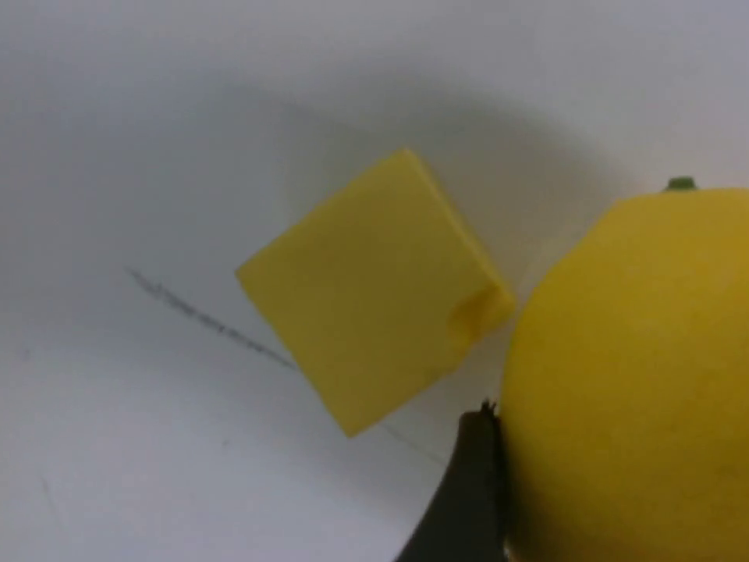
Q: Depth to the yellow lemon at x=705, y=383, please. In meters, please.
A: about 0.079 meters
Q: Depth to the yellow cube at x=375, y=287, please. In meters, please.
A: about 0.119 meters
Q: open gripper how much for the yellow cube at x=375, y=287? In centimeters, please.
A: about 3.7 centimeters
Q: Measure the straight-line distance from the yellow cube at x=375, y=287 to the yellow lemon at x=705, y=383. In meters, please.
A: about 0.057 meters
